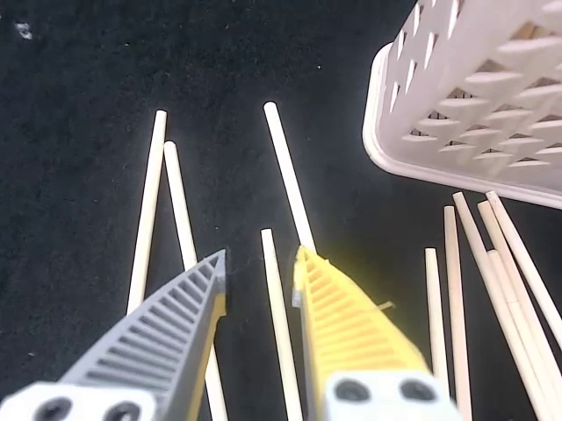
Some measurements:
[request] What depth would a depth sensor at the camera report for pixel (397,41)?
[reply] 17.9 centimeters
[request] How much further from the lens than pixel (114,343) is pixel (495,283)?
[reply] 9.0 centimeters
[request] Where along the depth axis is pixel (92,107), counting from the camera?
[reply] 18.4 centimeters
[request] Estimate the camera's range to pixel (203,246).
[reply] 17.3 centimeters
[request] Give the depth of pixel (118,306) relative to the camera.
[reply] 16.4 centimeters
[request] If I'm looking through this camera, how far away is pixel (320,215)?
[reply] 18.0 centimeters
